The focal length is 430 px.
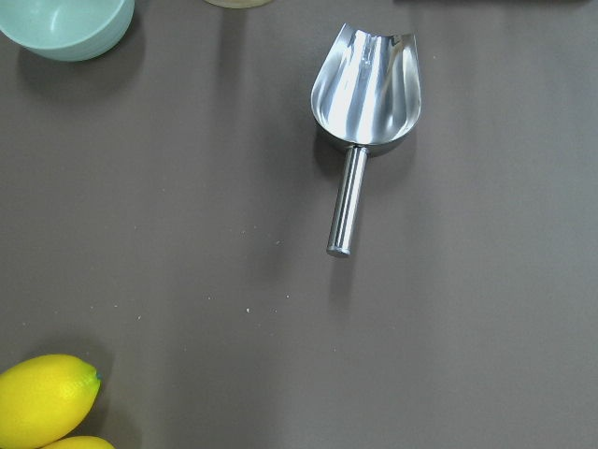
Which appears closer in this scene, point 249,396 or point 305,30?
point 249,396

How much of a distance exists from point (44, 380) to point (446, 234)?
0.349m

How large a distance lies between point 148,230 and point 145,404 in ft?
0.499

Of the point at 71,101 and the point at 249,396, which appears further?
the point at 71,101

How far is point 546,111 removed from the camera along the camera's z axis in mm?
410

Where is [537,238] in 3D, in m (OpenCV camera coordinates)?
(0.211, 0.013, 0.384)

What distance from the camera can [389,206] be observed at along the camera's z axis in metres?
0.397

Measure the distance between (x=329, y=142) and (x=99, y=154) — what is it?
225 millimetres

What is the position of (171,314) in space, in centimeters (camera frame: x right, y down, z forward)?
(-11.4, 8.1, 38.4)

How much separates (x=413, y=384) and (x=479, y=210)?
0.165 m

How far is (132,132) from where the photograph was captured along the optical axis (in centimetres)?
42.6

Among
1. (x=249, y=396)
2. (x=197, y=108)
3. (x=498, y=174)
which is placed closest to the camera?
(x=249, y=396)

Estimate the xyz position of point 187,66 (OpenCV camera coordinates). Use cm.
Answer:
(-11.5, -15.9, 43.9)

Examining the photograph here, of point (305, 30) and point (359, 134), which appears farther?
point (305, 30)

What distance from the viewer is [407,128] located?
367 millimetres

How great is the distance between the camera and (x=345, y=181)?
0.355m

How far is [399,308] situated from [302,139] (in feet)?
0.591

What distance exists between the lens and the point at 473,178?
399mm

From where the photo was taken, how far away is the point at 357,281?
38.4cm

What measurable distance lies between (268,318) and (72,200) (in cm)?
22.0

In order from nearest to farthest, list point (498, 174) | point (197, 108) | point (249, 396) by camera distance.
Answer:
point (249, 396), point (498, 174), point (197, 108)

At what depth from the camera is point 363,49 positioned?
0.417 m

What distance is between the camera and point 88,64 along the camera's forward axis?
44.6 centimetres
